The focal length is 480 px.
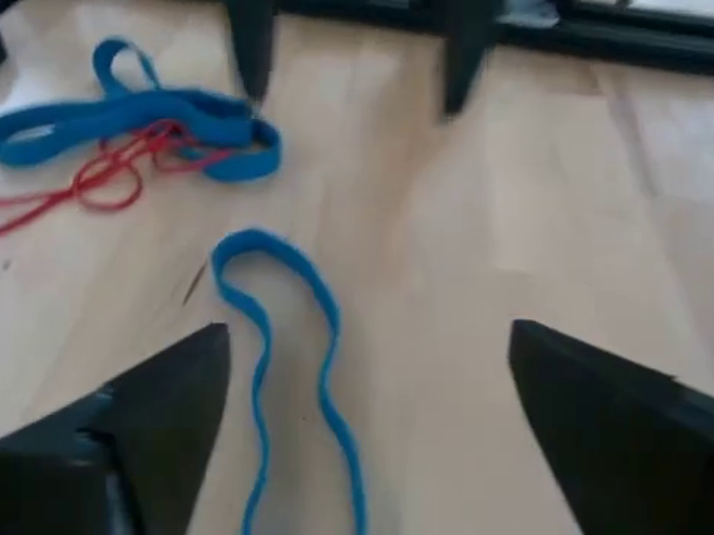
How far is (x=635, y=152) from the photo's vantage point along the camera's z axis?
0.334 meters

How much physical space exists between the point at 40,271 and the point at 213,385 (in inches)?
6.74

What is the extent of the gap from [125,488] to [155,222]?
0.659 ft

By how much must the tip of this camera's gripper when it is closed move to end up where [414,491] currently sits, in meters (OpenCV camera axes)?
(0.019, 0.063, 0.066)

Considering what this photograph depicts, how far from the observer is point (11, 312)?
19.6 centimetres

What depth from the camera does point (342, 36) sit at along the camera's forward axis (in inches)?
15.51

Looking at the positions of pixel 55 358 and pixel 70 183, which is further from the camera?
pixel 70 183

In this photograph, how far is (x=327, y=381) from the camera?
19.8cm

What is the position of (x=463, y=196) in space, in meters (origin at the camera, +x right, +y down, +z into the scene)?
(0.060, -0.041, 0.283)

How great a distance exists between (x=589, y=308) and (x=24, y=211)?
0.939ft

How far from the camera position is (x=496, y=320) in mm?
230

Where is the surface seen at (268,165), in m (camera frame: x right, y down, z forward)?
(-0.050, -0.057, 0.267)

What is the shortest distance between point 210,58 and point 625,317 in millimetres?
316

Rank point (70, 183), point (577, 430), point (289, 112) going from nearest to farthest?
1. point (577, 430)
2. point (70, 183)
3. point (289, 112)

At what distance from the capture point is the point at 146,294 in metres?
0.212

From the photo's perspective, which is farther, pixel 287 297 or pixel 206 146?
pixel 206 146

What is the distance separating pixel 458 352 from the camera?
21.6 centimetres

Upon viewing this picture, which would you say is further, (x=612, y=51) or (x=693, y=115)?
(x=612, y=51)

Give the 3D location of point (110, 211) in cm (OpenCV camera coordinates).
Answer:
(-12.8, -2.9, 24.0)

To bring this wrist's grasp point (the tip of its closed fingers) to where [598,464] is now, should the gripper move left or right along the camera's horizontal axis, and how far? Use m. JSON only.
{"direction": "right", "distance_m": 0.037}

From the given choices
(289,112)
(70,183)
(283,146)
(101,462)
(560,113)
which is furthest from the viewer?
(560,113)

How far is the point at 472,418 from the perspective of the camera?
0.646 ft

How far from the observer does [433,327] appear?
0.222m

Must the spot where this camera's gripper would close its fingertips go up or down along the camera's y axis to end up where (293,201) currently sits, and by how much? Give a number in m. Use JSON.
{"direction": "up", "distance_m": 0.054}

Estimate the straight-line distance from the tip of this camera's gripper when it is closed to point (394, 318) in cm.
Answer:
11.4

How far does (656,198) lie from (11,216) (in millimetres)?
363

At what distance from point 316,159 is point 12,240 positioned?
166mm
